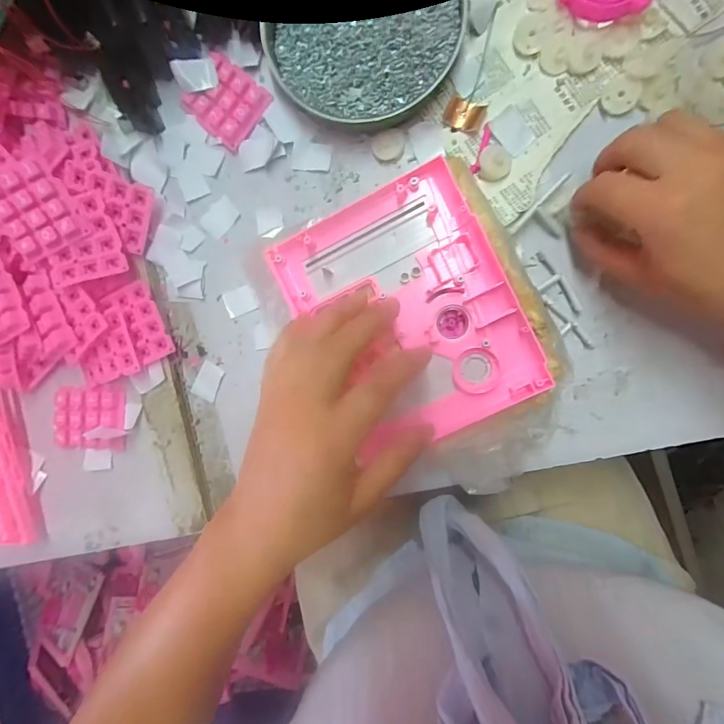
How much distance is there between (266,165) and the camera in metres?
0.316

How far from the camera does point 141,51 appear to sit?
0.298 meters

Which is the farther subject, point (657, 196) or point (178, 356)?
point (178, 356)

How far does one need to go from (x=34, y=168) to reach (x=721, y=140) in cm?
40.9

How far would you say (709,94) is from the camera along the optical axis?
0.908 feet

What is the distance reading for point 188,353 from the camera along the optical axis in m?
0.334

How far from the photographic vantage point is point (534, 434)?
277mm

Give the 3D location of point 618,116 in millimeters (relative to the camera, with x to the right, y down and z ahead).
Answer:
(177, -169, 285)

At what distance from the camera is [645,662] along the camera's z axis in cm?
18.6

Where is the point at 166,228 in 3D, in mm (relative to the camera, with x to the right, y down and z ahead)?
(-153, -105, 324)

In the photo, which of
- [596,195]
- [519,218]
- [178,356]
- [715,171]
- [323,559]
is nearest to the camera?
[715,171]

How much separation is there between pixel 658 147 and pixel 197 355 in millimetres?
331

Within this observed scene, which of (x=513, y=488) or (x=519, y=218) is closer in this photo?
(x=519, y=218)

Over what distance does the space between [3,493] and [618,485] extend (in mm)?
519

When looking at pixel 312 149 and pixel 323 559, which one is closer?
pixel 312 149

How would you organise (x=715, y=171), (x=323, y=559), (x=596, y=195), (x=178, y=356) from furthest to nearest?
1. (x=323, y=559)
2. (x=178, y=356)
3. (x=596, y=195)
4. (x=715, y=171)

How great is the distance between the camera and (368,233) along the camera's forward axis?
28.4 cm

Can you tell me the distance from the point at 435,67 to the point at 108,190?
0.813 feet

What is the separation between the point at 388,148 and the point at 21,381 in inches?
13.32

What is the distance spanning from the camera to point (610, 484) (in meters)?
0.377

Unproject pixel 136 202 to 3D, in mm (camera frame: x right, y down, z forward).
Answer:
(-168, -118, 308)

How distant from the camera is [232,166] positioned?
321 mm

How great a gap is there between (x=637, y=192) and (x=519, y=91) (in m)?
0.128
